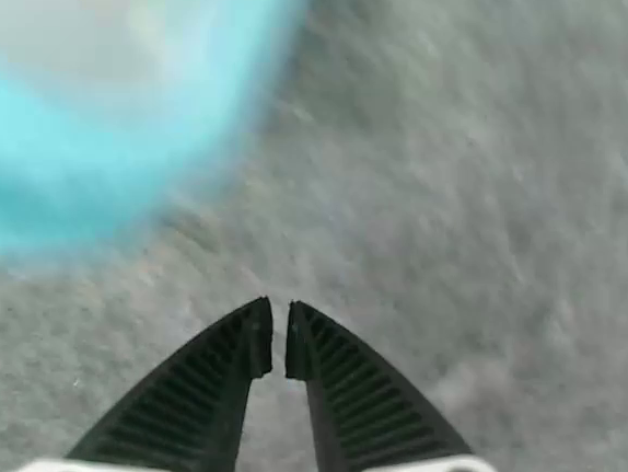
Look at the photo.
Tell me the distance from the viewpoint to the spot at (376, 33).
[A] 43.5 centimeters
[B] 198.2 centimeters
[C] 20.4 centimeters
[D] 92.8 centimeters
C
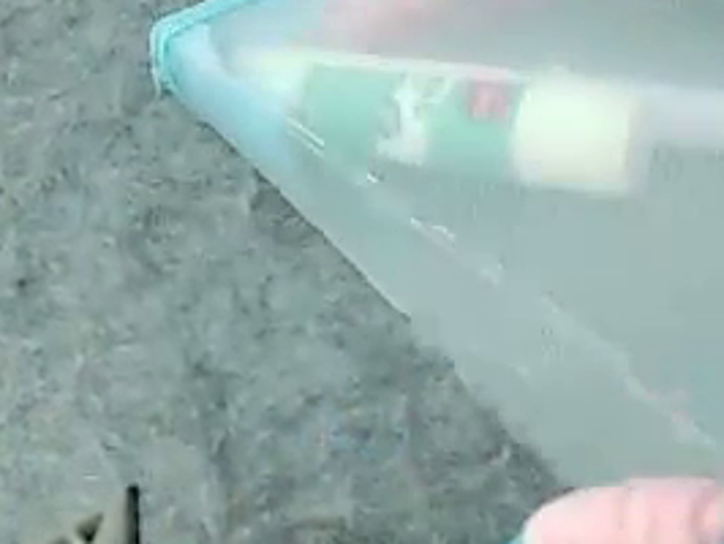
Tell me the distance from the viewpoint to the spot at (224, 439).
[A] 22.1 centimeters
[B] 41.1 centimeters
A
